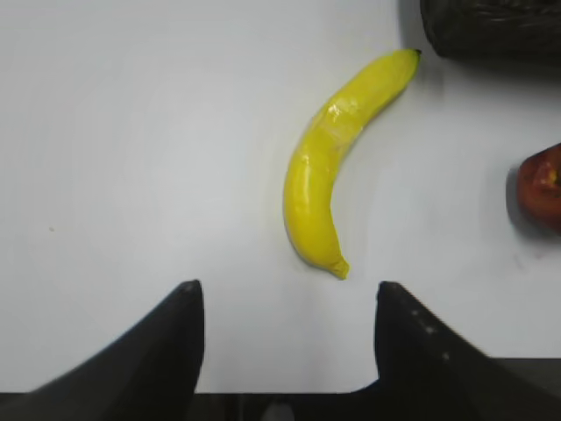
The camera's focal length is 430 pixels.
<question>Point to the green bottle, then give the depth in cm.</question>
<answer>The camera can't see the green bottle from here.</answer>
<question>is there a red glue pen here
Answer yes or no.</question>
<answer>no</answer>
<question>Can you tell how far the yellow banana is from the camera? Answer in a sentence.</question>
<answer>From the viewpoint of this photo, the yellow banana is 29.3 centimeters away.</answer>
<question>How far away from the viewer does the surface at column 319, row 47 sit? Answer in a sentence.</question>
<answer>The camera is separated from the surface at column 319, row 47 by 33.9 centimeters.</answer>
<question>Tell me the distance between the camera and the red apple. Answer in a sentence.</question>
<answer>From the lens, the red apple is about 30.1 centimeters away.</answer>
